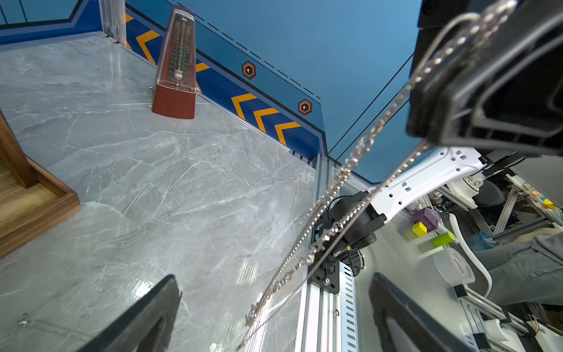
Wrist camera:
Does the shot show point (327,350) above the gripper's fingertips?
no
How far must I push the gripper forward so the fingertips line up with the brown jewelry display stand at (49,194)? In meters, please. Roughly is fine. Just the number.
0.17
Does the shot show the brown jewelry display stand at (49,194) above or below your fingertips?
above
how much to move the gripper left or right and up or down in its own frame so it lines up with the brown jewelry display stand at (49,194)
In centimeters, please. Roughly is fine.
32 left, 6 down
